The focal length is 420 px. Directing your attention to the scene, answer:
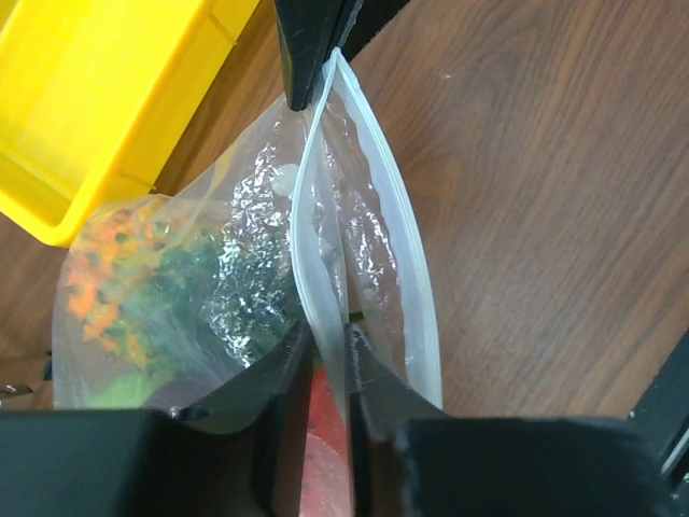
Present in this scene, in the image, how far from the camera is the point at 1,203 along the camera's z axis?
279 millimetres

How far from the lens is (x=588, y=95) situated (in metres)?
0.266

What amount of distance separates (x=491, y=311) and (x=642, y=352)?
0.292ft

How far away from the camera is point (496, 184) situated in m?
0.273

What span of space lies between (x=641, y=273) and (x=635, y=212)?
3.7 cm

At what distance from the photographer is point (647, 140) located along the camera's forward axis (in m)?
0.256

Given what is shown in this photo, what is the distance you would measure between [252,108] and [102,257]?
6.29 inches

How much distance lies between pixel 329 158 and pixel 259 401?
0.086 metres

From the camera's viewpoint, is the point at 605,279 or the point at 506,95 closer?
the point at 605,279

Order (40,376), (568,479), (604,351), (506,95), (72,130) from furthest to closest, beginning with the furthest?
(72,130) > (40,376) > (506,95) > (604,351) > (568,479)

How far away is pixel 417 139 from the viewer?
28.6 cm

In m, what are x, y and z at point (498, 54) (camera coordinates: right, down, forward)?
(0.099, -0.140, 0.280)

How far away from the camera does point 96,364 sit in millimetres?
211

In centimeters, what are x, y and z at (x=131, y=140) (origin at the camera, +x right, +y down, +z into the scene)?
(-14.1, -7.8, 26.7)

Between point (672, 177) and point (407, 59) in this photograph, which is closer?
point (672, 177)

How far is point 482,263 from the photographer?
0.270 metres

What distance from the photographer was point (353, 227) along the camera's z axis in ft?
0.472
